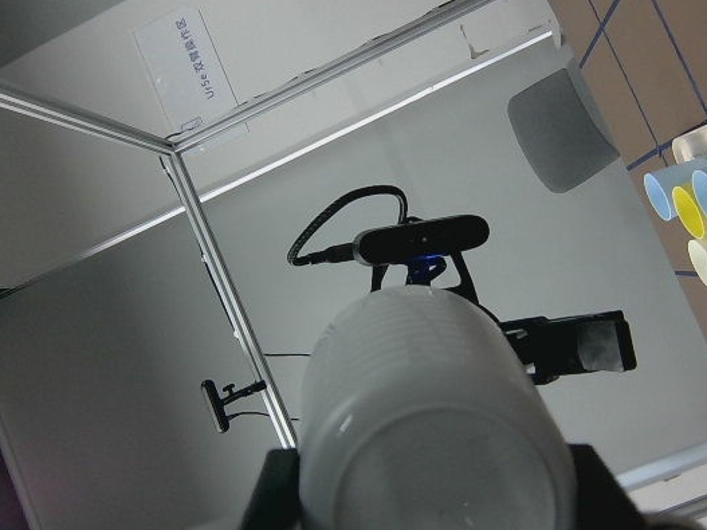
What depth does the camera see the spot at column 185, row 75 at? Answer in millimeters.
Around 2847 mm.
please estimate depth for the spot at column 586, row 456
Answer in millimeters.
Around 141 mm.
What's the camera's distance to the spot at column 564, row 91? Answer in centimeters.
Around 208.4 cm.
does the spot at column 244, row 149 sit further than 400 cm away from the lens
No.
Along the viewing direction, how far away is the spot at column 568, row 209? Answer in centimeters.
Around 250.0 cm.
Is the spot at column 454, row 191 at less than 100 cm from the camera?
No.
